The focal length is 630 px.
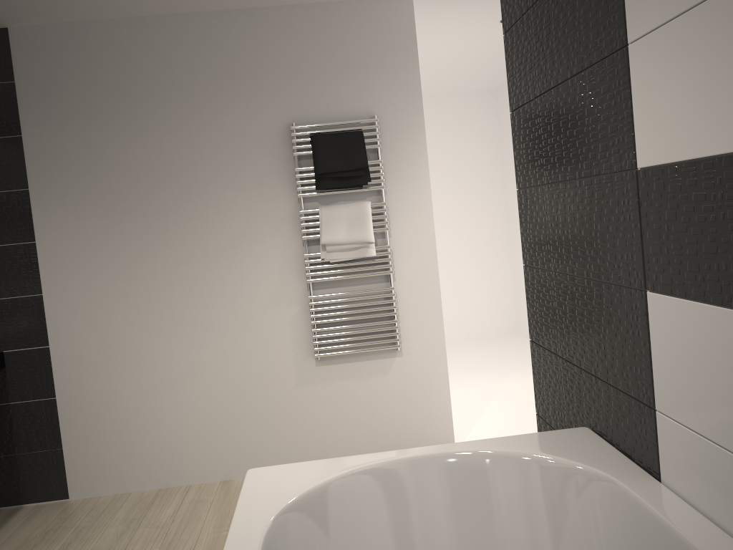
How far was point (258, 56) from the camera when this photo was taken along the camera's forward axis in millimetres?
3391

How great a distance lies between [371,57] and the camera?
11.3ft

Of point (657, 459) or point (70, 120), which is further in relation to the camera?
point (70, 120)

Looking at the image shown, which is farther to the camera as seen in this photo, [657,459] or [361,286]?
[361,286]

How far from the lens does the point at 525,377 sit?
16.2 feet

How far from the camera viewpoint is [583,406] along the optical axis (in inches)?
75.4

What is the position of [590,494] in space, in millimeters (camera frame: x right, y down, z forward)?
(557, 598, 1579)

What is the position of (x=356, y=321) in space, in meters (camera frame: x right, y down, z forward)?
(-0.05, 0.37, 3.50)

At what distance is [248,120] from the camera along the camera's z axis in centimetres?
340

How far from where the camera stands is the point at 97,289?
3391 millimetres

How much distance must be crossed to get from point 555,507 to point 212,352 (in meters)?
2.25

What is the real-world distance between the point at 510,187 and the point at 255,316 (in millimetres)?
3682

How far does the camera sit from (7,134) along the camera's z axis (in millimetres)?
3315

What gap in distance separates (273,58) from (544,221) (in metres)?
1.94

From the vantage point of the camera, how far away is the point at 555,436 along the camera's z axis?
1829 millimetres

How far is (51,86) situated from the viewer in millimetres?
3321

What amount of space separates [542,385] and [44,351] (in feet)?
8.54

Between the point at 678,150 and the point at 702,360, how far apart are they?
0.42 m

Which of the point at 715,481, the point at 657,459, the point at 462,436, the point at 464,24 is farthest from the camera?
the point at 464,24

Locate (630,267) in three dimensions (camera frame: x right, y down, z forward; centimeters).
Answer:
(64, 3, 152)

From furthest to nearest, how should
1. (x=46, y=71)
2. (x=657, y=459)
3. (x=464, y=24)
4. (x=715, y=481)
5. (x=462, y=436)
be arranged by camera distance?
(x=464, y=24) > (x=462, y=436) > (x=46, y=71) > (x=657, y=459) > (x=715, y=481)

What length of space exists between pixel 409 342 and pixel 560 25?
210 cm
